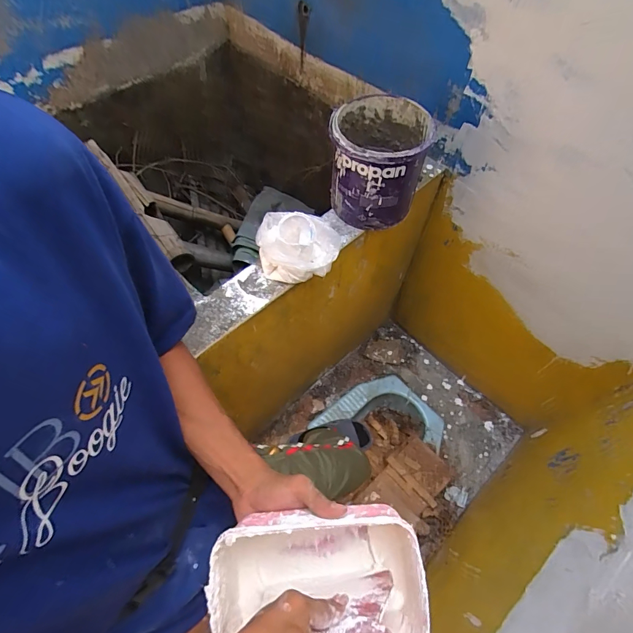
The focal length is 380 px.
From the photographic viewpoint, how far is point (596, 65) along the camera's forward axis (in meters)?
0.618

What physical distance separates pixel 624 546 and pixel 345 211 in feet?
2.283

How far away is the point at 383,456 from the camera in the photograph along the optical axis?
4.169ft

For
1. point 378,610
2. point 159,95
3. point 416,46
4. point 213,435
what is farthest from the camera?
point 159,95

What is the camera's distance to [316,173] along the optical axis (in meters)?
1.303

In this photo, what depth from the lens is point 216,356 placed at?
0.702m

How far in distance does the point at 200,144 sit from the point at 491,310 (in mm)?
1304

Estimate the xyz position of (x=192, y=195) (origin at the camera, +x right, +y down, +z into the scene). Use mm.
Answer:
(-452, -443, 1382)

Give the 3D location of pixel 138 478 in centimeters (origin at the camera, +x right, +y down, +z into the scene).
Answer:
(-17.2, 15.6, 36.5)

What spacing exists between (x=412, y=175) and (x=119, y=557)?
693 millimetres

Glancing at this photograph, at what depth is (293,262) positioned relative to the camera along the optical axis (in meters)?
0.695

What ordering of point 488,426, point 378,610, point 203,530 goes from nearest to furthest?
point 378,610 < point 203,530 < point 488,426

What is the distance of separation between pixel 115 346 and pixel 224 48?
1255mm

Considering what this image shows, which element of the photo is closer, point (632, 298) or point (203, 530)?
point (203, 530)

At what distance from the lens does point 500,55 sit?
2.249 feet

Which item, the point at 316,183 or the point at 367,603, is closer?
the point at 367,603

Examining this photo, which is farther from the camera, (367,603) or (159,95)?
(159,95)

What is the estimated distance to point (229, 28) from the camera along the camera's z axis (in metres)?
1.122

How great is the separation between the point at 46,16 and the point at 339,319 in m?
0.966

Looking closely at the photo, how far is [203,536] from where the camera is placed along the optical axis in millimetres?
495

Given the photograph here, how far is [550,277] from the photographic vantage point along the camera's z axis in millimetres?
883

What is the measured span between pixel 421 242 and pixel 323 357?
454 mm

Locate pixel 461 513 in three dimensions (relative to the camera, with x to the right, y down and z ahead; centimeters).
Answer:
(45.4, 61.7, 118.2)
